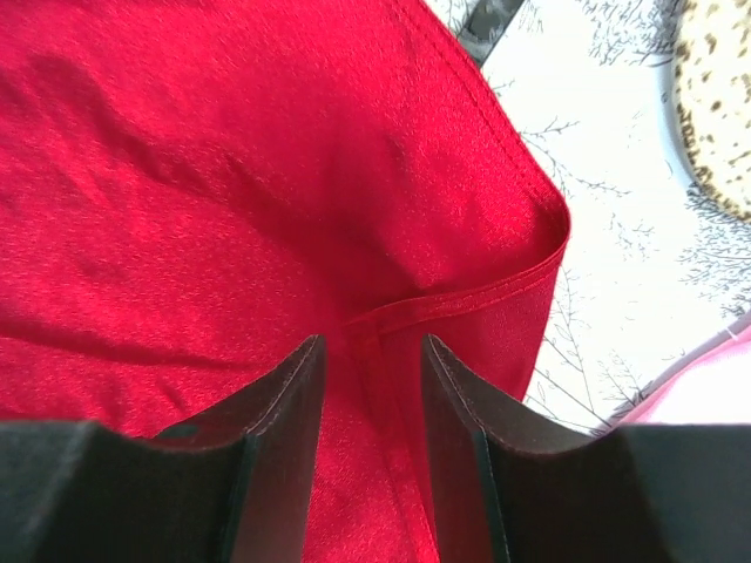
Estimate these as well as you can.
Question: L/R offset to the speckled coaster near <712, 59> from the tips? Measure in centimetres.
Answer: right 11.1cm

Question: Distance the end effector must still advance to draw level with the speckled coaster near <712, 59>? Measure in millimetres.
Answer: 72mm

